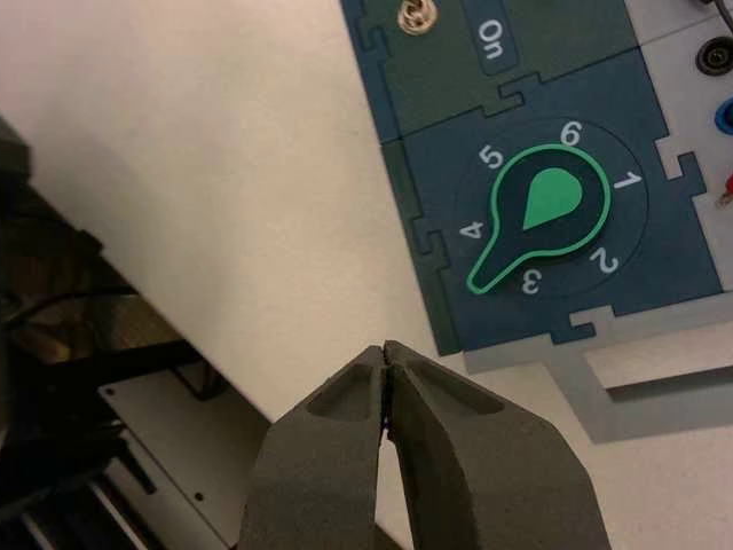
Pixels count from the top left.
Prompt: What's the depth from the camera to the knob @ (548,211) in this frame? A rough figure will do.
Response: Looks like 18 cm.

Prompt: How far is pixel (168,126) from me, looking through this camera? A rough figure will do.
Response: The depth is 37 cm.

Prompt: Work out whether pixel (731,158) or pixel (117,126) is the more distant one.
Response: Pixel (117,126), I'd say.

